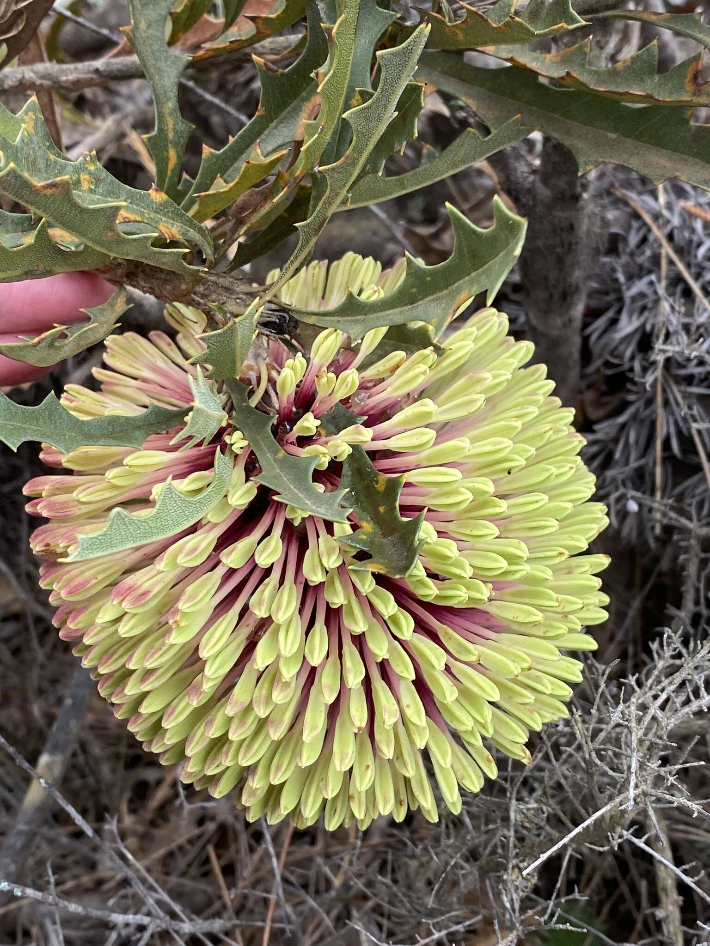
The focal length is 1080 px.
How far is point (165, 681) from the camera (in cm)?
23.0
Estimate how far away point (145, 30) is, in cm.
24.5
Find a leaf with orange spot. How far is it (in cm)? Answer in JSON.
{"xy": [437, 280], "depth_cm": 22.0}
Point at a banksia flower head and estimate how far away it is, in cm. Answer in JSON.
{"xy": [306, 585], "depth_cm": 23.1}
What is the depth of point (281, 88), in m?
0.251
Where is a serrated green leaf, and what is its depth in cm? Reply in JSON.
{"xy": [360, 146], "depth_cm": 20.7}
